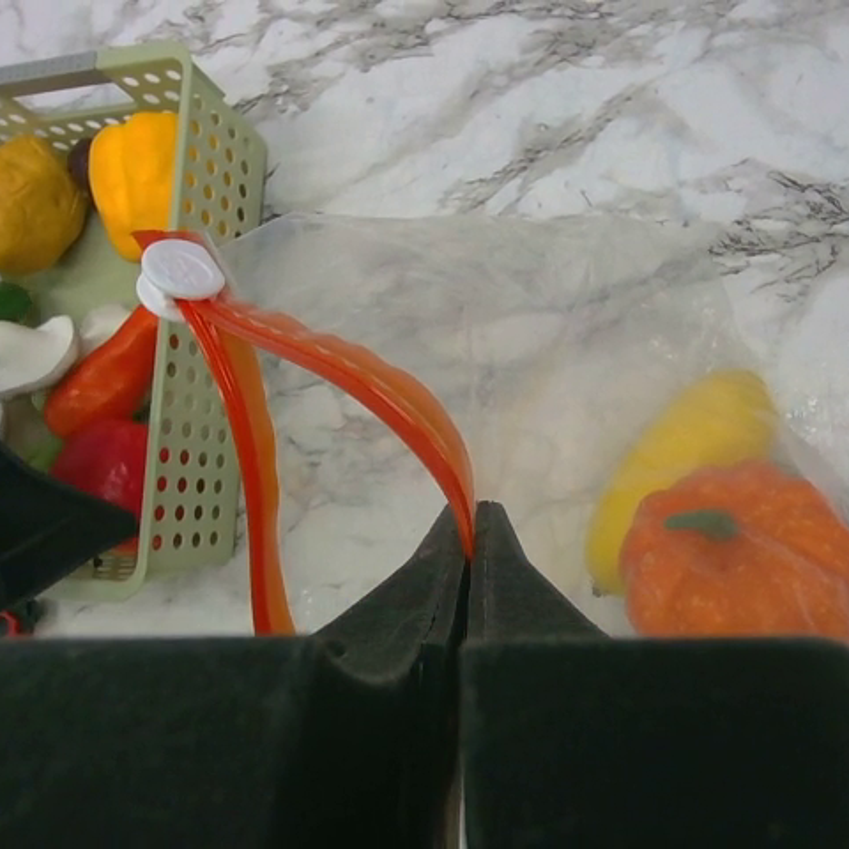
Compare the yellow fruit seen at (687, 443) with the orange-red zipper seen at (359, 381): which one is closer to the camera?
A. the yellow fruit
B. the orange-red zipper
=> B.
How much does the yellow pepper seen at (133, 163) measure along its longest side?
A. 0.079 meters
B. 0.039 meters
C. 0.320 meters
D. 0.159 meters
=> A.
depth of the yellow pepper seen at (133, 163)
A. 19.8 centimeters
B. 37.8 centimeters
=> B.
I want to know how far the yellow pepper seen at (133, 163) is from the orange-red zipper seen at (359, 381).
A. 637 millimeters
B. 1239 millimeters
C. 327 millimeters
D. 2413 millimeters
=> C.
